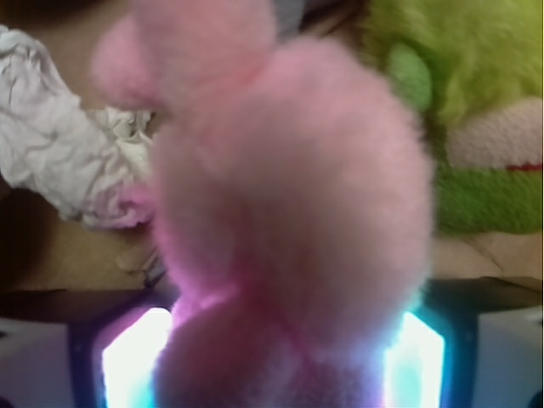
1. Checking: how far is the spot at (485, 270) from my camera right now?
Depth: 0.076 m.
